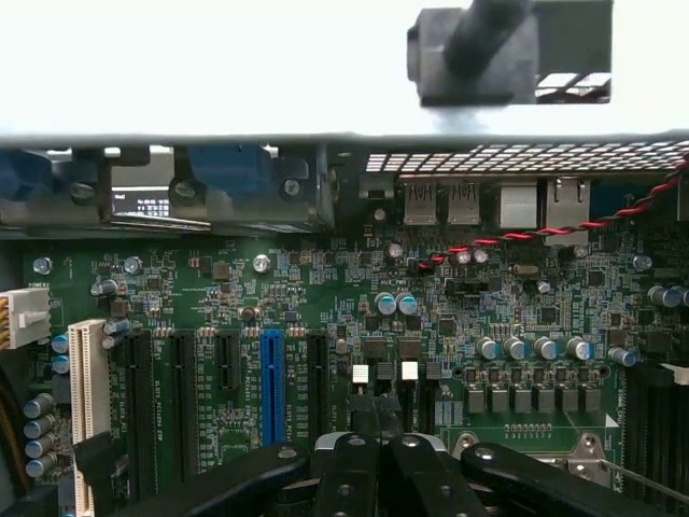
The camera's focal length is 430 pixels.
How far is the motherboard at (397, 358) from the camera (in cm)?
19.7
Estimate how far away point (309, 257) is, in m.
0.191
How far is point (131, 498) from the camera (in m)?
0.190
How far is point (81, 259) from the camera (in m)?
0.192
